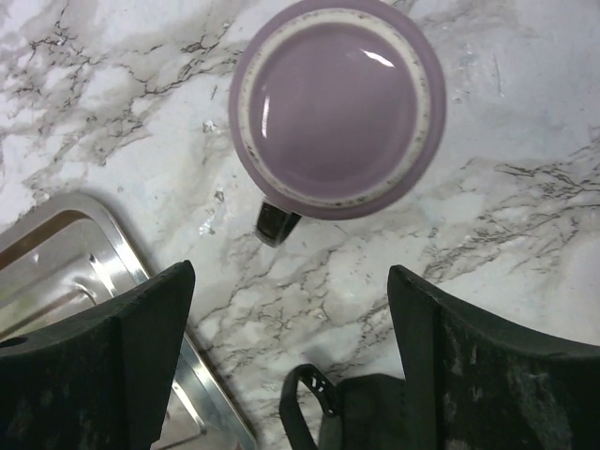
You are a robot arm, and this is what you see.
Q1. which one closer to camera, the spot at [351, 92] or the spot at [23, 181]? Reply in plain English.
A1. The spot at [351, 92].

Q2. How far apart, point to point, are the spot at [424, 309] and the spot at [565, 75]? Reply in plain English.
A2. It comes to 16.6 cm.

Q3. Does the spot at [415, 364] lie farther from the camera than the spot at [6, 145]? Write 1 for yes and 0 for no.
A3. 0

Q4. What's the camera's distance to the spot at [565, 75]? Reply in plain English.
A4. Roughly 18.8 cm.

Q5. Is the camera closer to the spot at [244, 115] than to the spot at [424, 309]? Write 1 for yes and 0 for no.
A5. 0

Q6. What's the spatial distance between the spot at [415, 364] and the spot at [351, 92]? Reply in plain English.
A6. About 9.4 cm.

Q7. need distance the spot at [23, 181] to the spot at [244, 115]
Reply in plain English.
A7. Looks like 23.0 cm.

